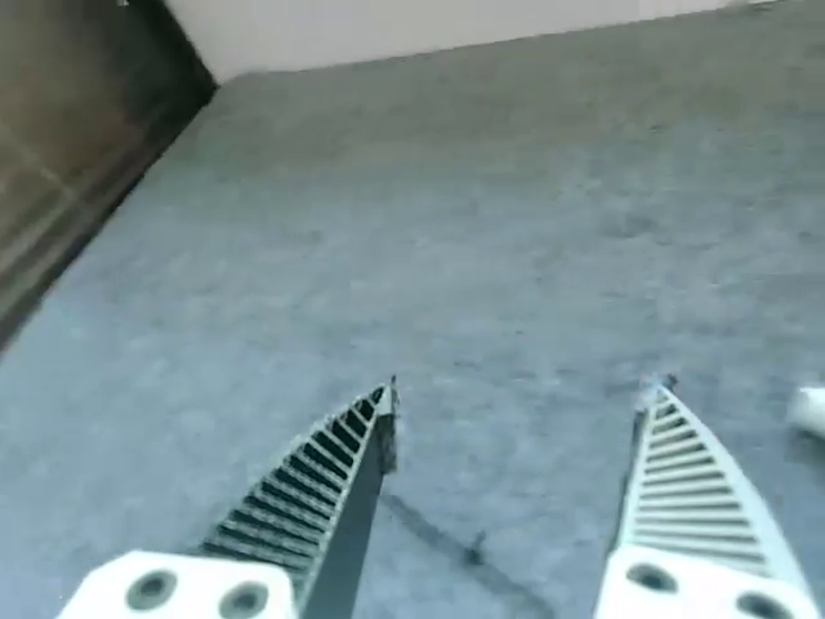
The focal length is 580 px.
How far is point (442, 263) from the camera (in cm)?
32.1
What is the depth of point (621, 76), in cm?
36.8
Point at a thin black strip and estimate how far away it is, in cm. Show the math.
Pixel: (438, 534)
Endpoints: (460, 566), (484, 532)
Span in pixels = sqrt((484 - 460)^2 + (566 - 532)^2) = 42 px
Real span: about 1.5 cm
Distance = focal length * real span / span in pixels = 580 * 1.5 / 42 = 20.7 cm
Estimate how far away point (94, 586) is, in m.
0.073
